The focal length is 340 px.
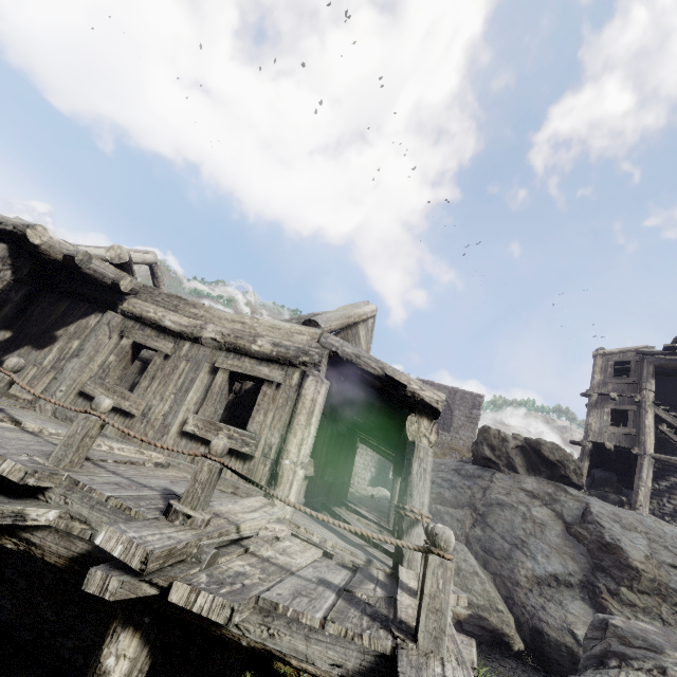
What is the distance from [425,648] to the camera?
236 cm

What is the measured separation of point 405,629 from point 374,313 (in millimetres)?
8958

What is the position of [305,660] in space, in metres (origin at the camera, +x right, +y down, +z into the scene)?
(-0.23, 2.24, 2.36)

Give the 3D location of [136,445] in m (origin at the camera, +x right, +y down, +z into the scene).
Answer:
(-3.39, 1.81, 5.69)

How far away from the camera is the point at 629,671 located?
17.5 ft

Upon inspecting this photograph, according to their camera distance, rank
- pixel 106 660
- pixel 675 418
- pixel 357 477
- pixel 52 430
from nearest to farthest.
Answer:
pixel 106 660 < pixel 52 430 < pixel 675 418 < pixel 357 477

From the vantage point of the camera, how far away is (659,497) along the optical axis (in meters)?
16.4

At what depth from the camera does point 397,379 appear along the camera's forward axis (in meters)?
5.46

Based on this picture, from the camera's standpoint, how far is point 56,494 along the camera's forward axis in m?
3.17

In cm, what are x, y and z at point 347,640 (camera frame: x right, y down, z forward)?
(6, 216, 242)

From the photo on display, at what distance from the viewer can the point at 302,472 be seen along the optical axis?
5.23 meters

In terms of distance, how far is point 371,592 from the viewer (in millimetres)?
3455

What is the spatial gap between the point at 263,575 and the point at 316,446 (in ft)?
13.0

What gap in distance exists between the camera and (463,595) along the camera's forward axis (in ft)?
16.4

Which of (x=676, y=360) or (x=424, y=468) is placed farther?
(x=676, y=360)

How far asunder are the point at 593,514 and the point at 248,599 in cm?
1385

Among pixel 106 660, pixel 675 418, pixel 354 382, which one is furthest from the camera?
pixel 675 418

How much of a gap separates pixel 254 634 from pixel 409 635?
116cm

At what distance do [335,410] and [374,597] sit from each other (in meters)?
4.94

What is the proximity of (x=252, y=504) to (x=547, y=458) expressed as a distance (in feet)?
47.7

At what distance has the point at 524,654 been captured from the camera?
9812mm

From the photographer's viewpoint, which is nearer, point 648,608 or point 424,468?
point 424,468

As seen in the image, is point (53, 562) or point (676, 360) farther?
point (676, 360)
